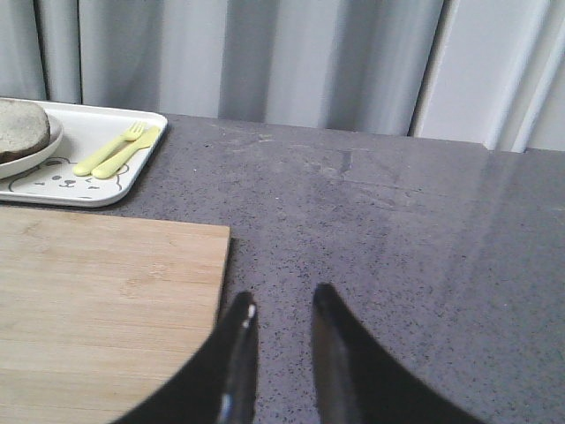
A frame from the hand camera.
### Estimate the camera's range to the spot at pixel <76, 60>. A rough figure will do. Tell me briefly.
Approximately 69cm.

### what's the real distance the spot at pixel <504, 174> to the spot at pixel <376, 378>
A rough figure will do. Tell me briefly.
Approximately 65cm.

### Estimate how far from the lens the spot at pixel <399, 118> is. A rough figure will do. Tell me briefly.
Depth: 73cm.

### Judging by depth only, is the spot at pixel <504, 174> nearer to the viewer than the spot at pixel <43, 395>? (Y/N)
N

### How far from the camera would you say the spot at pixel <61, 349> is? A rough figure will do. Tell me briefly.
Approximately 28cm.

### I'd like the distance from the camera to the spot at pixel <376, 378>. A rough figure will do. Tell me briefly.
About 7cm from the camera.

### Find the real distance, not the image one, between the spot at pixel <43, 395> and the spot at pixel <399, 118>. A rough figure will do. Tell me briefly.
~63cm

